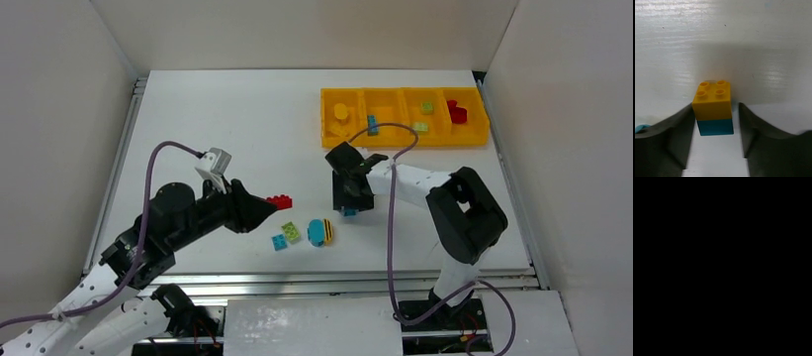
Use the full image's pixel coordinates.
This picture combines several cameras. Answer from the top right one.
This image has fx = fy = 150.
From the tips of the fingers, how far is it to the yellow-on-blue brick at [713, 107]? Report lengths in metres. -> 0.033 metres
